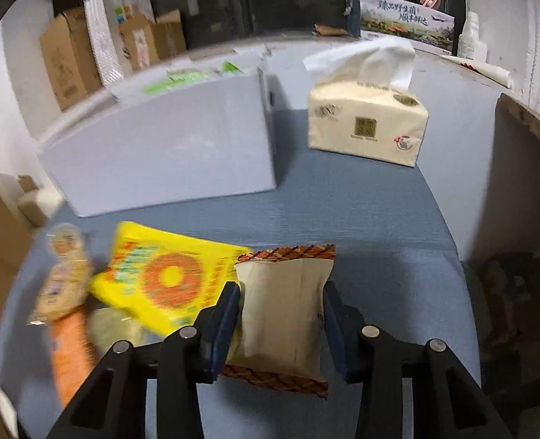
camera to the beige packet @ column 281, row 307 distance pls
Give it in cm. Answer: approximately 10.5 centimetres
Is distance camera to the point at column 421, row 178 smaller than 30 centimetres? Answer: yep
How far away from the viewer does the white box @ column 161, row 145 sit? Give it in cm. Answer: approximately 18.3 centimetres
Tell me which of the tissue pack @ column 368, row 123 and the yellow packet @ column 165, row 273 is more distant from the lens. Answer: the tissue pack
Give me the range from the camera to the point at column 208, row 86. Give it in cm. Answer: approximately 14.8 centimetres
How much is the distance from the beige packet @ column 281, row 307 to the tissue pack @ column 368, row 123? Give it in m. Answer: approximately 0.208 metres
